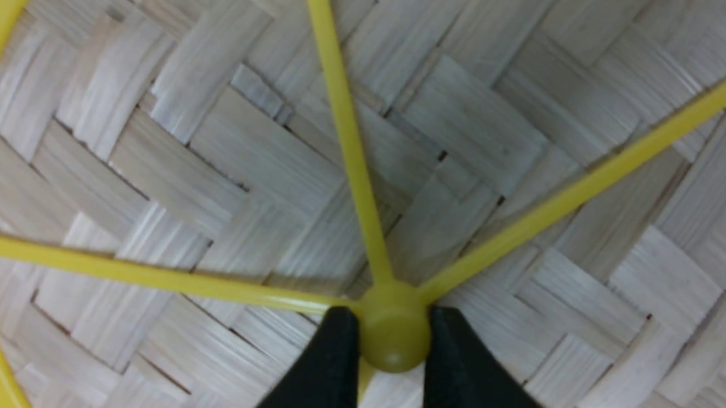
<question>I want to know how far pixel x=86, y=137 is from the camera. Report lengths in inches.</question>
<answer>5.4 in</answer>
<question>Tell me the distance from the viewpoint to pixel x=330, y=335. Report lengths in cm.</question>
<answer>10.0 cm</answer>
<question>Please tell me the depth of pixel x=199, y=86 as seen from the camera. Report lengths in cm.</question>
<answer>13.0 cm</answer>
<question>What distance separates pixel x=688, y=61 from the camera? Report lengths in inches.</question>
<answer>5.0 in</answer>
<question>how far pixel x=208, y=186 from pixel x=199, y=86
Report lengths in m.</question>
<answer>0.022 m</answer>
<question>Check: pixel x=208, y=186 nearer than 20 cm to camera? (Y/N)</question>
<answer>Y</answer>
